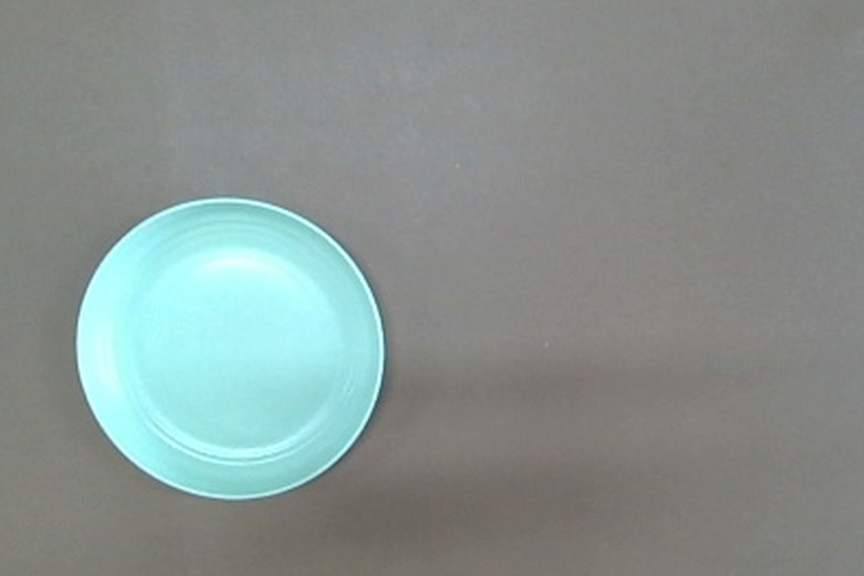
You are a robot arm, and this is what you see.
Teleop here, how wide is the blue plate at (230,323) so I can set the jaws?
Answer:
About 19.9 centimetres, judging by the image.
